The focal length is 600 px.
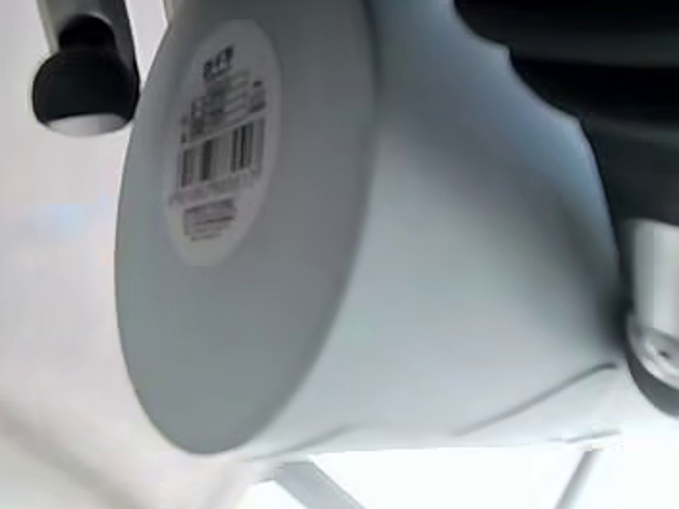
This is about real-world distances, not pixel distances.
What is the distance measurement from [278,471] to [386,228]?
103.3 cm

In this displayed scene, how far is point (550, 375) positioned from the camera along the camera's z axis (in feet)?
0.272

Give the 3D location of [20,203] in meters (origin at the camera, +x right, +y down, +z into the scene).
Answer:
(-0.443, -0.071, 0.802)

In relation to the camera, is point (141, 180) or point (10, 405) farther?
point (10, 405)

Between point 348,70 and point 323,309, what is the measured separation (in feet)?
0.097

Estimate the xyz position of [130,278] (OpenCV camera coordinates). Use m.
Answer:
(-0.040, 0.005, 0.113)

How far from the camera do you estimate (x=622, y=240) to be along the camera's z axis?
0.074m

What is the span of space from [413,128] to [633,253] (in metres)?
0.029

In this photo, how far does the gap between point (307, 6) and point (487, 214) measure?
37mm

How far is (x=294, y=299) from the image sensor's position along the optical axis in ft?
0.250

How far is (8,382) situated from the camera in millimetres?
799

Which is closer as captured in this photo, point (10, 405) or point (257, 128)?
point (257, 128)

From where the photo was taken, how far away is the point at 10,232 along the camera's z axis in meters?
0.795

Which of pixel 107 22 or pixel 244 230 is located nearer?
pixel 244 230

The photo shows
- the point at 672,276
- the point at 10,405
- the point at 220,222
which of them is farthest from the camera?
the point at 10,405

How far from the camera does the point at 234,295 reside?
0.278 ft

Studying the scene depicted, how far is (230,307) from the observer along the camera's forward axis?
8.5 cm

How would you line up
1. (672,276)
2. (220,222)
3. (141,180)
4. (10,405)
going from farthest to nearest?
(10,405) → (141,180) → (220,222) → (672,276)

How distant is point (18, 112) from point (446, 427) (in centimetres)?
87.7

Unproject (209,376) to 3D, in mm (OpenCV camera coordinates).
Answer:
(-19, 18, 89)

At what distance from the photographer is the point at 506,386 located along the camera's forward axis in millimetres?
83

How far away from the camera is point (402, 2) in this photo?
7.4 centimetres

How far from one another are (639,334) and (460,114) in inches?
1.42
